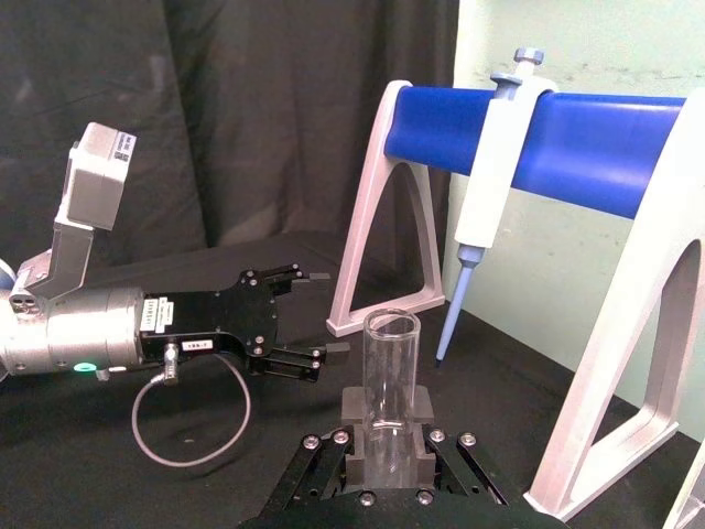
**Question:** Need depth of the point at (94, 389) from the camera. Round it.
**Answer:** 41 cm

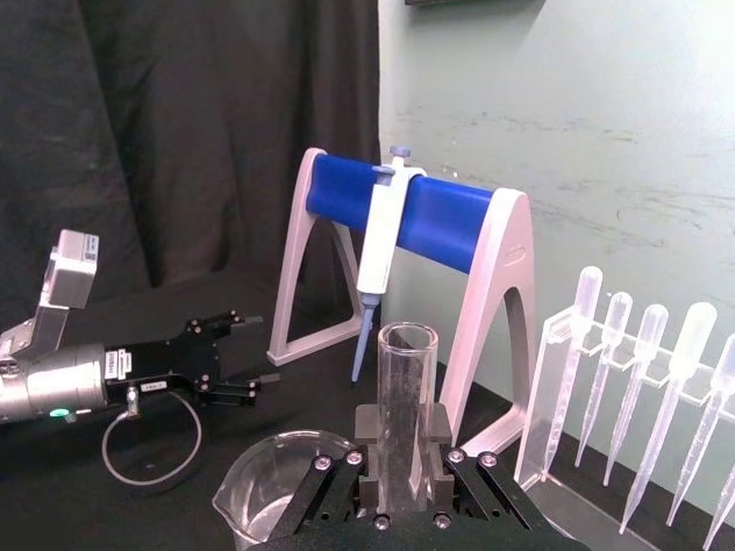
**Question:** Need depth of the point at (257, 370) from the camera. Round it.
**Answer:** 60 cm

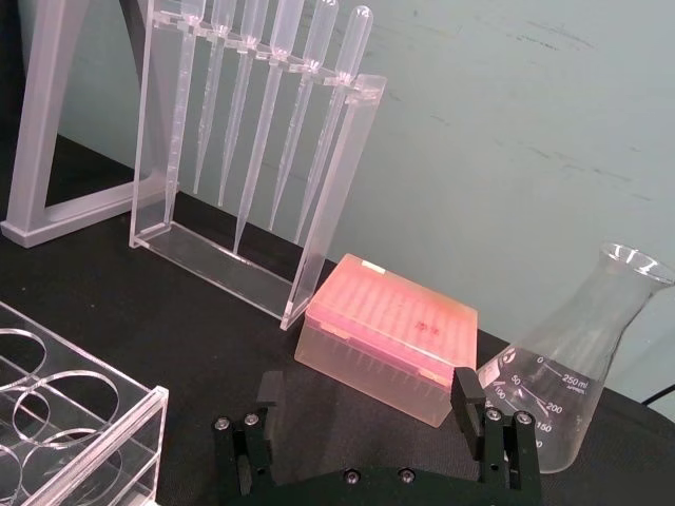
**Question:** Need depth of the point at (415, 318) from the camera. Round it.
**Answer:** 29 cm

